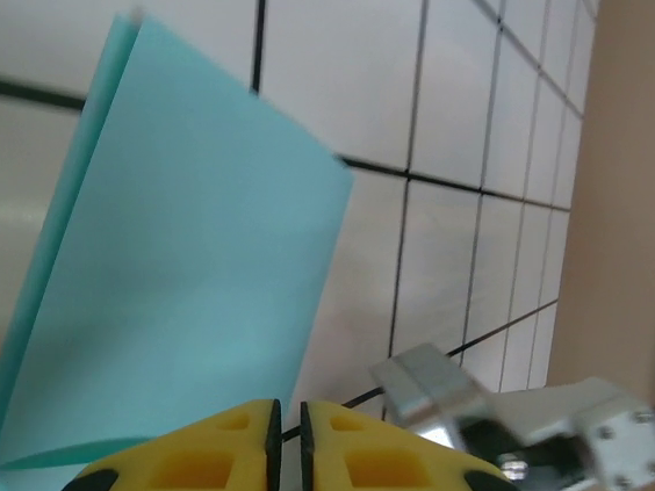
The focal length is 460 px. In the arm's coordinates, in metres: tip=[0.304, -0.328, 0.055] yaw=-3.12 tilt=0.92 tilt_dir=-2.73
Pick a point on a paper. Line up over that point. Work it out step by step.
Paper: at (185, 279)
Where the gripper would land: (164, 366)
Error right in the picture ≈ 0.007 m
Error up in the picture ≈ 0.023 m
Picture right, in the arm's axes = (cos(yaw), sin(yaw)) = (cos(-3.12), sin(-3.12)) = (-1.000, -0.022)
Picture up, in the arm's axes = (-sin(yaw), cos(yaw)) = (0.022, -1.000)
Move = error right × picture right + error up × picture up = 0.007 × (-1.000, -0.022) + 0.023 × (0.022, -1.000) = (-0.006, -0.023) m
New position = tip + move = (0.304, -0.328) + (-0.006, -0.023) = (0.298, -0.351) m
Distance to move = √((-0.006)² + (-0.023)²) = 0.024 m
Already lined up (within 0.02 m)? 0.024 ≥ 0.02, so no
